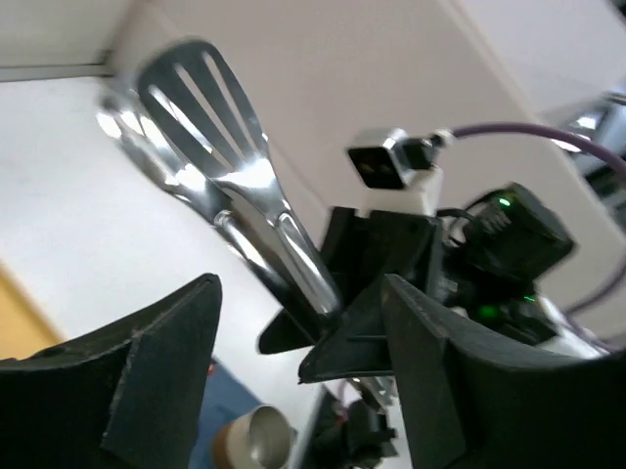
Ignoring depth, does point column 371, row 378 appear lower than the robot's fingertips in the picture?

yes

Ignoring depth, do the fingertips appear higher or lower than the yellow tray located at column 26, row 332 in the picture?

higher

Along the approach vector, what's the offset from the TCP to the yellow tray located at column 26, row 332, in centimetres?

9.6cm

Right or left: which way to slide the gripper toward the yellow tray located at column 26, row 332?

left

